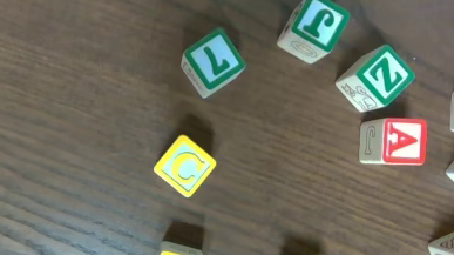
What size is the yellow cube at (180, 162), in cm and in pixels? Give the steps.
Actual span ≈ 3.0 cm
Edge pixels: (166, 151), (203, 181)
Span in pixels = √((203 − 166)² + (181 − 151)²) = 48 px
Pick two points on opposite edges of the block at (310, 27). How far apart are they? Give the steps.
Actual span ≈ 3.3 cm
Edge pixels: (291, 16), (336, 41)
Span in pixels = √((336 − 291)² + (41 − 16)²) = 51 px
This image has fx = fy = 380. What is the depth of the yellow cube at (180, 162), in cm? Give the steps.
Distance = focal length × actual span ÷ span in pixels = 380 × 3.0 ÷ 48 = 23.8 cm
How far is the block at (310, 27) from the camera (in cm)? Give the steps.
Distance = focal length × actual span ÷ span in pixels = 380 × 3.3 ÷ 51 = 24.6 cm
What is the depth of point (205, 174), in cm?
24.3
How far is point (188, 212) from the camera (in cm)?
27.3
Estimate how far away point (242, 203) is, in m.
0.275
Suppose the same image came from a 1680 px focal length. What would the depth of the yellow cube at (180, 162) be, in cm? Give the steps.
Distance = focal length × actual span ÷ span in pixels = 1680 × 3.0 ÷ 48 = 105.0 cm
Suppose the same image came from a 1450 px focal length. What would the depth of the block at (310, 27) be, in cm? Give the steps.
Distance = focal length × actual span ÷ span in pixels = 1450 × 3.3 ÷ 51 = 93.8 cm
